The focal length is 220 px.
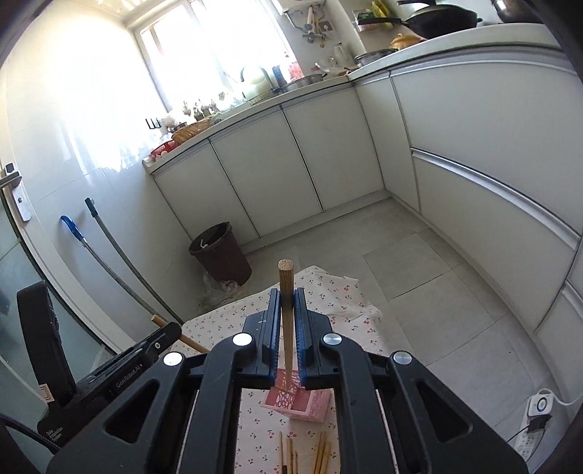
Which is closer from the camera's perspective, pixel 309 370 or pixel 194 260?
pixel 309 370

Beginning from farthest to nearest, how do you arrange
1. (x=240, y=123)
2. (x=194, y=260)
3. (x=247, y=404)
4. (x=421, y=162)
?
(x=194, y=260) → (x=240, y=123) → (x=421, y=162) → (x=247, y=404)

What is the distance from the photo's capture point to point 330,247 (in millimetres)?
1136

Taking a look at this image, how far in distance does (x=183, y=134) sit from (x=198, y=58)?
2.811ft

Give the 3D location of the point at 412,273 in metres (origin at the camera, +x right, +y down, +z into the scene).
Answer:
(0.486, 0.126, 0.775)

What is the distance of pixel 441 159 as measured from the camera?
575mm

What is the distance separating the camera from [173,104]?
1391mm

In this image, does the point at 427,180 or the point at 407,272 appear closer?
the point at 427,180

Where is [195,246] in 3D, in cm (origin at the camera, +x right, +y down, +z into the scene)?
(-49.2, 2.7, 112.7)

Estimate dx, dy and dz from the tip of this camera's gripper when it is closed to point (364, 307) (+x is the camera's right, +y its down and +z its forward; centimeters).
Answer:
(18.7, 12.4, 37.9)

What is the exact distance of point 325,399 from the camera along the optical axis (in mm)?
308

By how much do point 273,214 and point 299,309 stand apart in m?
1.178

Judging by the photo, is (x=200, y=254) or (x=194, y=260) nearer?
(x=200, y=254)

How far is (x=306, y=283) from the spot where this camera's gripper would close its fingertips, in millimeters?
471

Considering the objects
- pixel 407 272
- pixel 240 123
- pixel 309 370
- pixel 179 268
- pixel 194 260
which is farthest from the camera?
pixel 194 260

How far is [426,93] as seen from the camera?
18.31 inches

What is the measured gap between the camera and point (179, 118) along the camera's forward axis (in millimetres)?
1392

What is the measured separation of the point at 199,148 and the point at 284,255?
2.420ft

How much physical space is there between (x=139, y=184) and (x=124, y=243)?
0.373 metres

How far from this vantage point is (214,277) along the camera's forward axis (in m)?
1.117

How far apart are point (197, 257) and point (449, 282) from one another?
3.649 ft

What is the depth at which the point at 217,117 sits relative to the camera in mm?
1301

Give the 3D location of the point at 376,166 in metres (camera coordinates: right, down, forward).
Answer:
(0.503, -0.421, 1.148)

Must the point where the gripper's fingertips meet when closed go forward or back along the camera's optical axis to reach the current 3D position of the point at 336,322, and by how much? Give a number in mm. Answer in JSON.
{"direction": "forward", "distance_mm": 333}

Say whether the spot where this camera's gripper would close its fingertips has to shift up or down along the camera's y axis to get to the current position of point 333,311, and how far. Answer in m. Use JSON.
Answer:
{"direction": "down", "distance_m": 0.122}

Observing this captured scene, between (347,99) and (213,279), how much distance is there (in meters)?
1.170

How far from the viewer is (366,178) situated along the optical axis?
3.892 ft
